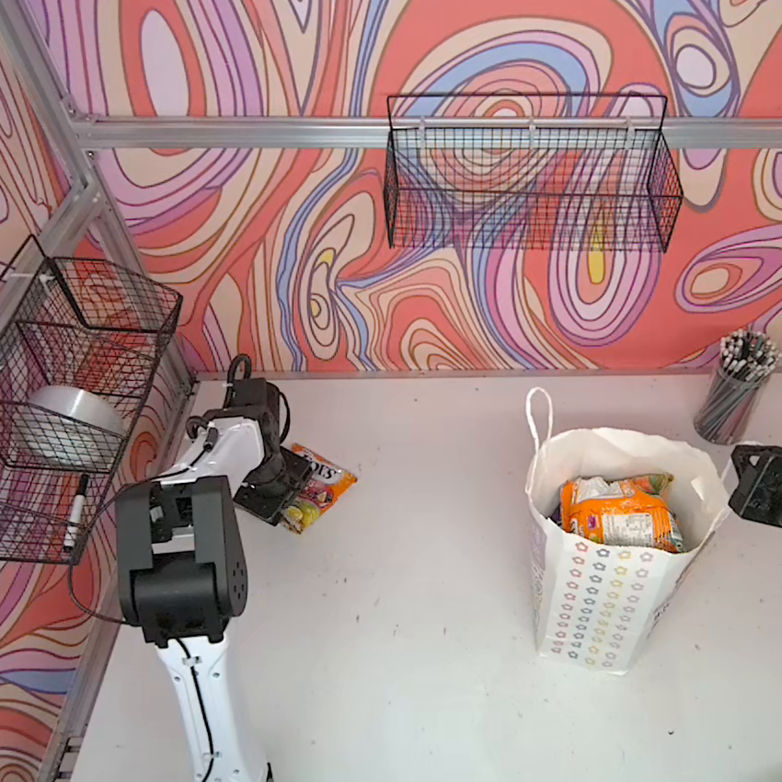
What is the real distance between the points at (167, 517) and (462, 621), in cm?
45.3
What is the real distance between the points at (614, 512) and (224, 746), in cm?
48.1
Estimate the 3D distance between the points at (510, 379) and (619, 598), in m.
0.609
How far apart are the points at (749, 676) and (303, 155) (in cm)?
95.0
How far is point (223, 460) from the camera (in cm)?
66.2
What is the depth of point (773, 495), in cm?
60.2
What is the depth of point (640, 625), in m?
0.794
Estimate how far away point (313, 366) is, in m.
1.268
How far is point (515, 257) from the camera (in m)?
1.107
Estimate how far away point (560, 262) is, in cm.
111.8
